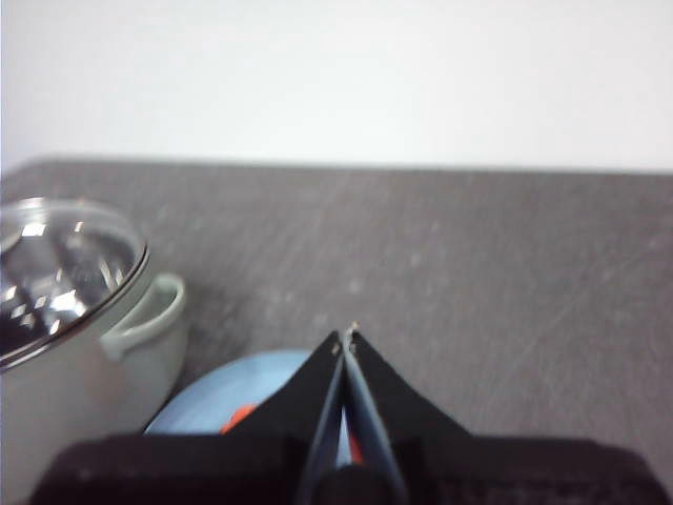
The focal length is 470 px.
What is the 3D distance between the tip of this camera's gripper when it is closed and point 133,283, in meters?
0.265

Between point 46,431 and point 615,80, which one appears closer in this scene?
point 46,431

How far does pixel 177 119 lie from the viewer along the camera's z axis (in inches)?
34.02

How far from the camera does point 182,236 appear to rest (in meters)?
0.667

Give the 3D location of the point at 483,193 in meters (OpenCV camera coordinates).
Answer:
(0.205, -0.086, 0.702)

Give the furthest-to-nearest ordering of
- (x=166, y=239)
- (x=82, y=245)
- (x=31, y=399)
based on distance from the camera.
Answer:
(x=166, y=239) → (x=82, y=245) → (x=31, y=399)

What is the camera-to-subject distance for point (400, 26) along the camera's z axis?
2.278ft

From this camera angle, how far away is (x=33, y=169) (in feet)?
3.043

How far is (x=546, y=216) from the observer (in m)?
0.631

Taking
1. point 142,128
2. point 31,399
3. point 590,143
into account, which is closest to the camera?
point 31,399

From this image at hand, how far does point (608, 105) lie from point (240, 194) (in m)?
0.566

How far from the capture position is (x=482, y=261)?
559 mm

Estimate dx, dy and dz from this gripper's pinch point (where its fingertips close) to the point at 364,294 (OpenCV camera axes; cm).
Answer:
(2.2, 2.2, 39.2)

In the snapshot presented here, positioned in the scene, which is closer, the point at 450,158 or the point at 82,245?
the point at 82,245

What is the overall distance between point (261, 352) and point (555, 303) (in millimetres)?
302

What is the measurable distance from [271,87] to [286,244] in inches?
12.37

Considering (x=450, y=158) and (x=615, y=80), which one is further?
(x=450, y=158)

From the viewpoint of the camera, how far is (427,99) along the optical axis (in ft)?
2.437

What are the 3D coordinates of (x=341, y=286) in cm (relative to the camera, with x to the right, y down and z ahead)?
(-0.4, 4.1, 54.0)

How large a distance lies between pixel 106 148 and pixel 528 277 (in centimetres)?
81.7

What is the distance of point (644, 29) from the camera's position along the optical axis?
62.5cm

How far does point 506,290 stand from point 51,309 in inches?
18.04

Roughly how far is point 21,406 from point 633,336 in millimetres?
490

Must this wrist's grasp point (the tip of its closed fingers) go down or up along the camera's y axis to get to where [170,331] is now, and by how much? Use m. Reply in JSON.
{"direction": "down", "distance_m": 0.039}

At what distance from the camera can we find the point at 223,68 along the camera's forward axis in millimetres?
792

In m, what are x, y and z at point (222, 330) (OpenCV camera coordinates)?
(-0.127, 0.083, 0.493)

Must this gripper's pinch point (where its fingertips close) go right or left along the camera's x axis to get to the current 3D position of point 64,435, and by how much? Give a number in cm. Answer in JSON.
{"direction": "left", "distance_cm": 18.7}
